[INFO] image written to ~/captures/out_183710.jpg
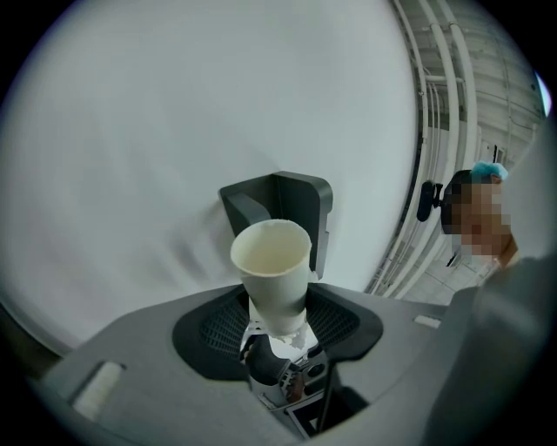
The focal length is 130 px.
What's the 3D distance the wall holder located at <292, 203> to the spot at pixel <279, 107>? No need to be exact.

It comes to 15 cm.

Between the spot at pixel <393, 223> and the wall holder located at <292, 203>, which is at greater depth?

It would be the spot at pixel <393, 223>.

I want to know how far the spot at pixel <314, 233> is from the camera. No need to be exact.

That's 16 cm.

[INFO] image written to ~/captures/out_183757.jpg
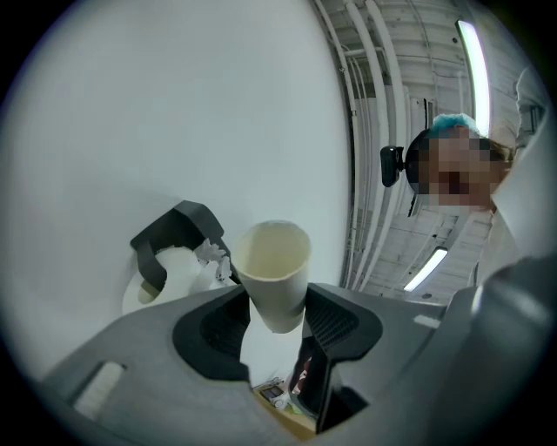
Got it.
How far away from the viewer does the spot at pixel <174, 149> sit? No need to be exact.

Around 15 cm.

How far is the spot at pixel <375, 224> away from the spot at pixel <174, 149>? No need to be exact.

204 cm

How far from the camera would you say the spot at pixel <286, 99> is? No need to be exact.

I'd say 33 cm.

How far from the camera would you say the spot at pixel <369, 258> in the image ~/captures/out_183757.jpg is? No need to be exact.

The depth is 204 cm.

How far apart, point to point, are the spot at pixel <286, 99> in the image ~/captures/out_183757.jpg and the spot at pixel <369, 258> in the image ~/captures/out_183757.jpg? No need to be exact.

Straight line: 257 cm.

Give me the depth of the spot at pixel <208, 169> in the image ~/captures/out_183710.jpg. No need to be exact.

The camera is 15 cm from the spot at pixel <208, 169> in the image ~/captures/out_183710.jpg.

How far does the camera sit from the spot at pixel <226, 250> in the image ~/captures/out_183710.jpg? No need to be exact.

Looks like 21 cm.

